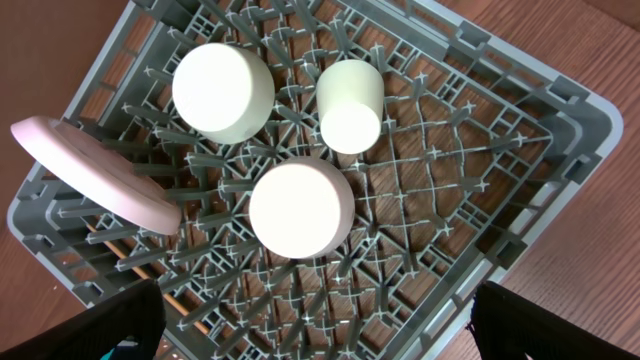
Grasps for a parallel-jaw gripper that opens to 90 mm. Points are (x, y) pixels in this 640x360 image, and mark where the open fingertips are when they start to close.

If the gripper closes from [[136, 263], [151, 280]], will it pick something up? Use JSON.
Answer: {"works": false, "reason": "finger_hits_object"}

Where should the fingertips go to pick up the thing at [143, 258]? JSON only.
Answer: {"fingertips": [[137, 245], [144, 271]]}

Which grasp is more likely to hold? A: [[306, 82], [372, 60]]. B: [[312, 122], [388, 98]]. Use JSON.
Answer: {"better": "B", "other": "slips"}

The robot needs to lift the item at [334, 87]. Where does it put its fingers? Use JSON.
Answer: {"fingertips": [[311, 114], [384, 90]]}

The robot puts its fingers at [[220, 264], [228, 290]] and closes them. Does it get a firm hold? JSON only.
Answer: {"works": true}

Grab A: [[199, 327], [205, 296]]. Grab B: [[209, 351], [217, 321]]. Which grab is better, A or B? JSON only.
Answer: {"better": "A", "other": "misses"}

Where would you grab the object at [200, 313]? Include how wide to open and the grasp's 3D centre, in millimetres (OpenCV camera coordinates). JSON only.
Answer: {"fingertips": [[196, 298], [209, 321]], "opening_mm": 34, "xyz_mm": [-150, 172, 422]}

